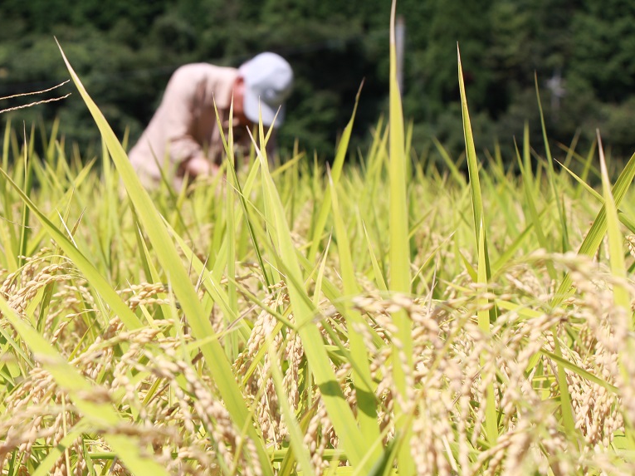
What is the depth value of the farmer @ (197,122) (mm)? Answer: 4114 millimetres
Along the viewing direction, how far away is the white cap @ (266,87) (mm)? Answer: 4218 millimetres
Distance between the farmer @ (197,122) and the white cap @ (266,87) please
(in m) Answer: 0.284 metres
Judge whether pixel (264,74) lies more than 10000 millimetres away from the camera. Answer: Nope
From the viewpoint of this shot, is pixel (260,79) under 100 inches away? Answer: Nope
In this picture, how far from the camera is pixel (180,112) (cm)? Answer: 401.1 centimetres
